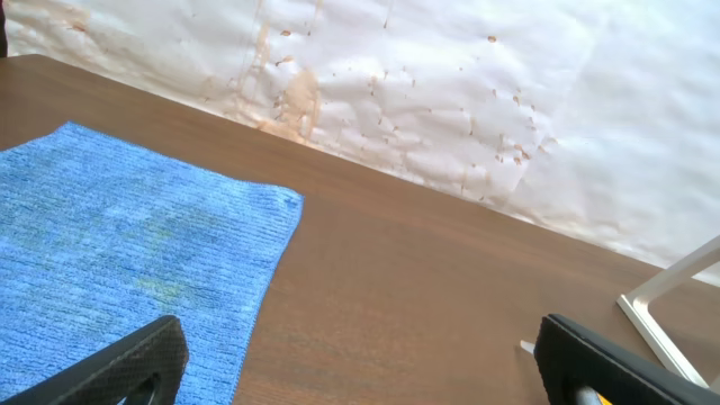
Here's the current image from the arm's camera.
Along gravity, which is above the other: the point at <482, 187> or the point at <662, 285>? The point at <662, 285>.
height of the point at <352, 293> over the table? 0.0 inches.
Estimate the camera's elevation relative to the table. 9.7 inches.
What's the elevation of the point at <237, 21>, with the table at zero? 5.8 inches.
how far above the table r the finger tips 6.6 inches.
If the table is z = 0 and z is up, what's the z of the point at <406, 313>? 0.0 inches.
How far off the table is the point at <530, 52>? 9.7 inches.
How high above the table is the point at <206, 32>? 4.6 inches.
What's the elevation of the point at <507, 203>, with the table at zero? 0.7 inches.
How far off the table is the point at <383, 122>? 3.1 inches.
